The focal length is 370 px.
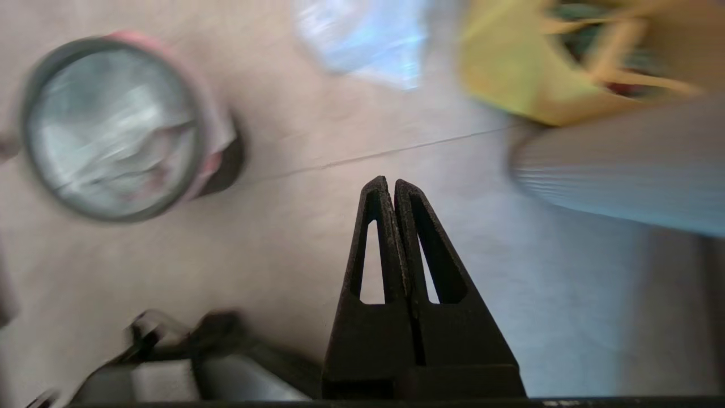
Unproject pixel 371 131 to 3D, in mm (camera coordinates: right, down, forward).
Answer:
(16, -153, 748)

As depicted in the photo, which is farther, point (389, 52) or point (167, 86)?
point (389, 52)

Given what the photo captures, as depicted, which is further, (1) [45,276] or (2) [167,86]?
(1) [45,276]

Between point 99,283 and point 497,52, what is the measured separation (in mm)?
924

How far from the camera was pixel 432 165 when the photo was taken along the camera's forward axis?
0.749 meters

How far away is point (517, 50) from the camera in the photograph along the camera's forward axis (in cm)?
54.6

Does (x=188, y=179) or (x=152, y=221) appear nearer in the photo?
(x=188, y=179)

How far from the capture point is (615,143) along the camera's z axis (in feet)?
1.238

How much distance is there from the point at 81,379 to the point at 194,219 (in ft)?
1.490

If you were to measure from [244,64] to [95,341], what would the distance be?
0.696m

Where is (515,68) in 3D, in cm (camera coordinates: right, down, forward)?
(24.1, -21.8, 57.3)

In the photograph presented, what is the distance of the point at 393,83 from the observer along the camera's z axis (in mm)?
724

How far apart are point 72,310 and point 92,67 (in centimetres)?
59.7

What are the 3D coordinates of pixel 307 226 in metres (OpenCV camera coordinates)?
(-0.118, 0.045, 0.765)

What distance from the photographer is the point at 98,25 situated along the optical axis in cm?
75.6

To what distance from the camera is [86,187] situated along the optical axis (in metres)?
0.498

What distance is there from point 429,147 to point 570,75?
1.128 feet

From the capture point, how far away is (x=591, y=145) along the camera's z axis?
428 millimetres

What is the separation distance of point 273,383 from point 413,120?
536 millimetres

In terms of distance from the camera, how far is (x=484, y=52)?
23.52 inches

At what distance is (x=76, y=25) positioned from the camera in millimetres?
758
